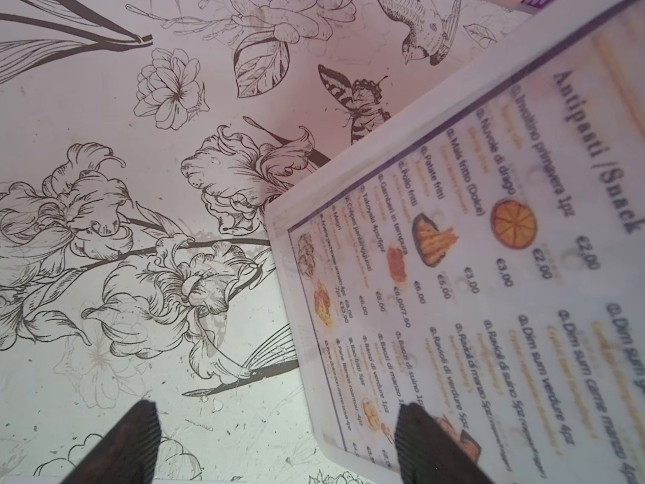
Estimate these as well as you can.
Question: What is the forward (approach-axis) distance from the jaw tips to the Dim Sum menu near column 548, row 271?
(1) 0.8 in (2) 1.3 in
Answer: 2

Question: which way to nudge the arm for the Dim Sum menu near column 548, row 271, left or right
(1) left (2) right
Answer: 2

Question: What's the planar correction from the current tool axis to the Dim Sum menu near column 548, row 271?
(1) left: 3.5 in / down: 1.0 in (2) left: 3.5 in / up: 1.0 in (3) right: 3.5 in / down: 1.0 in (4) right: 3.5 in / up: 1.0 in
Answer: 4

